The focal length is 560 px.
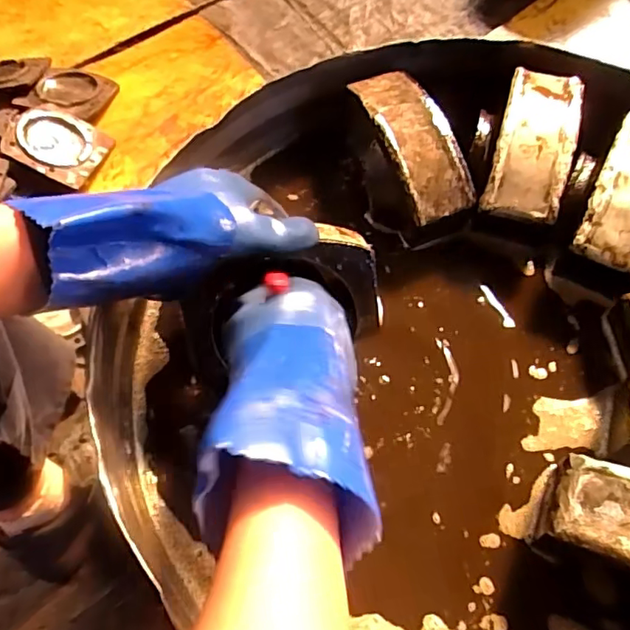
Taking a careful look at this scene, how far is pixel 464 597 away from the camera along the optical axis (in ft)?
1.247

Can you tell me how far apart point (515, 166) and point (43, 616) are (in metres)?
0.696

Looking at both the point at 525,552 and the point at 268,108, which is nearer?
the point at 525,552

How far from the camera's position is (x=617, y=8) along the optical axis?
3.724 feet

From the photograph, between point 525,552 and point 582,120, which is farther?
point 582,120

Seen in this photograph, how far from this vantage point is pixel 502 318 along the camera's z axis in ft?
1.548

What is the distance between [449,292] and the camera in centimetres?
48.1

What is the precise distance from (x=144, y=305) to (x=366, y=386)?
19.8 centimetres

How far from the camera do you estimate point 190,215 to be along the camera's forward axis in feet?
1.123

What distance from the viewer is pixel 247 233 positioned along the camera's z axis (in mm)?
373

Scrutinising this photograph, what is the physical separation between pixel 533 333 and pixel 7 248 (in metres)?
0.392

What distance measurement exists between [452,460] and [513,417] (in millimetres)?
60

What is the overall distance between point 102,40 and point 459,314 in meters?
0.980

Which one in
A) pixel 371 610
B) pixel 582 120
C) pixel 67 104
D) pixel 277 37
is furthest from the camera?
pixel 277 37

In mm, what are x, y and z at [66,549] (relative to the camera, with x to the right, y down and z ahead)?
(-279, 264, 626)

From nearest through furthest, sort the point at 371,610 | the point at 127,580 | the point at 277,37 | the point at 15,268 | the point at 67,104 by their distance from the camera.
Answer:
1. the point at 15,268
2. the point at 371,610
3. the point at 127,580
4. the point at 67,104
5. the point at 277,37

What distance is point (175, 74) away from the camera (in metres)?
1.055

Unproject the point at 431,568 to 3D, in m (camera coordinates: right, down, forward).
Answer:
(0.081, 0.177, 0.389)

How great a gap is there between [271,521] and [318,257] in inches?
9.46

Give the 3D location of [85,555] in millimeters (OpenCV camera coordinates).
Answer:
(-260, 273, 631)

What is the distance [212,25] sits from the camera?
1.117 meters

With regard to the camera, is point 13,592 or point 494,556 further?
point 13,592

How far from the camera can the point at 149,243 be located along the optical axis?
13.00 inches
